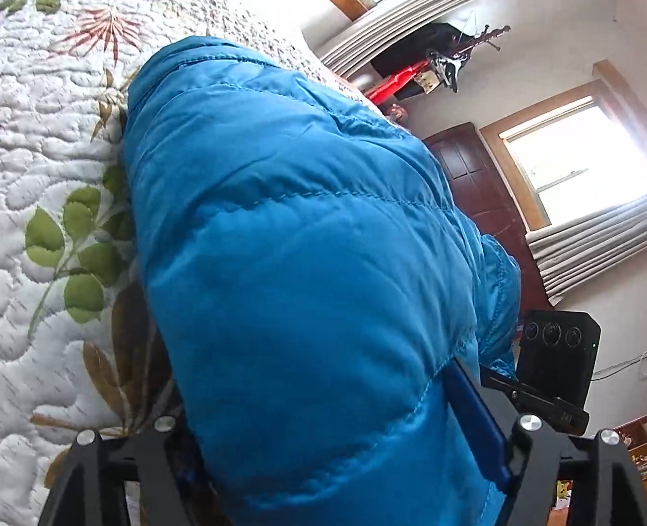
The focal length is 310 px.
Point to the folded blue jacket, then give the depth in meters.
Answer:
[307,277], 0.078 meters

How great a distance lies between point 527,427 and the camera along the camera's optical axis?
61 millimetres

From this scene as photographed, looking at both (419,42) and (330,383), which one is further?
(419,42)

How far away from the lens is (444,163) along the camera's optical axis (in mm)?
2324

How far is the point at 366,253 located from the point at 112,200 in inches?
5.22

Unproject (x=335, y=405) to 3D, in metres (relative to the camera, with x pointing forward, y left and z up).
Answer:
(0.072, -0.003, -0.036)

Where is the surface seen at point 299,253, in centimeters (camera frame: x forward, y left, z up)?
(7.9, 0.6, 0.2)

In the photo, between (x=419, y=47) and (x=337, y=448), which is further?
(x=419, y=47)

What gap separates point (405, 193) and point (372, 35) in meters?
2.129

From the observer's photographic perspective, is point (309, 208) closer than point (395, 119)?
Yes

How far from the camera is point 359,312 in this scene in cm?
8.0

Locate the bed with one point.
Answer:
(15,237)

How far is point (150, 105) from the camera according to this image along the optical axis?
0.362ft

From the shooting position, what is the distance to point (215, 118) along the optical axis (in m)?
0.094

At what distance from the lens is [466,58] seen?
1.756 meters

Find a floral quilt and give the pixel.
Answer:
(10, 267)

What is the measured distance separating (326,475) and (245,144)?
9.8 cm

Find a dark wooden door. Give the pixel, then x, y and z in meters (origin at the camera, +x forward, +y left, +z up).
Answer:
(481, 183), at (2.145, -1.241, 0.659)

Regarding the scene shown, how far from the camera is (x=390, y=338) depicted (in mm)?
82

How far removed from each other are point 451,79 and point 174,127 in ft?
7.997

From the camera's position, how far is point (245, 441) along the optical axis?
2.69 inches
